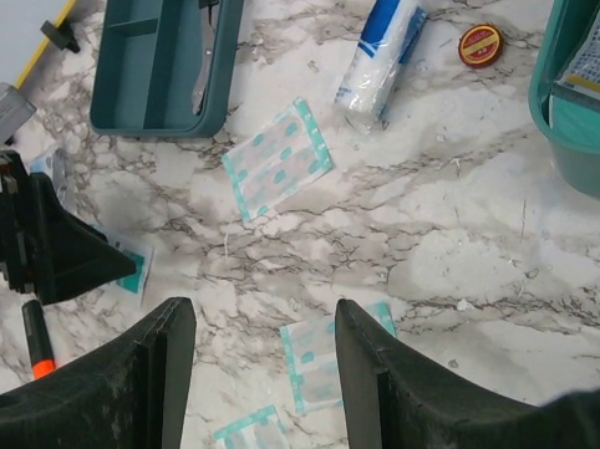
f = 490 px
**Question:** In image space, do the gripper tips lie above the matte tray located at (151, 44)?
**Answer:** No.

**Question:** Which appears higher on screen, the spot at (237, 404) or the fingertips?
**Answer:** The fingertips.

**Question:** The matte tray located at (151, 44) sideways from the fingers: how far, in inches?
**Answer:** 4.7 inches left.

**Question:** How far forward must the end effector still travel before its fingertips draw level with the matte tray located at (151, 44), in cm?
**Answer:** Approx. 37.8 centimetres.

